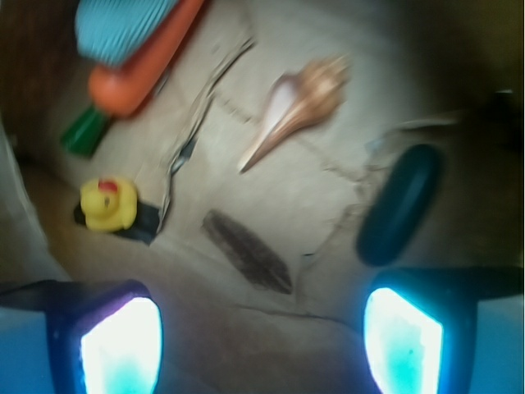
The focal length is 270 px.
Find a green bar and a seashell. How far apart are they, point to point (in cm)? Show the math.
Green bar: at (399, 203), depth ≈ 14.0 cm
Seashell: at (299, 106), depth ≈ 14.0 cm
Gap in the image plane ≈ 7.3 cm
Depth gap = 14.0 - 14.0 = 0.0 cm
Straight-line distance = sqrt(gap in the image plane^2 + depth gap^2) = sqrt(7.3^2 + 0.0^2) = 7.3 cm
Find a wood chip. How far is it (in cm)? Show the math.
Pixel: (247, 251)
Opposite edges: (205, 215), (290, 293)
Span in the image = sqrt((290 - 205)^2 + (293 - 215)^2) = 115 px
Physical span ≈ 7.2 cm
Distance from the camera = focal length * physical span / span in the image = 270 * 7.2 / 115 = 16.9 cm
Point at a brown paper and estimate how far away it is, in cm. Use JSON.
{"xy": [312, 197], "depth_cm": 16.4}
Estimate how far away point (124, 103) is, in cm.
14.8
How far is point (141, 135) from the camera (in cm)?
16.6
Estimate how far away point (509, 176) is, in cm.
14.0
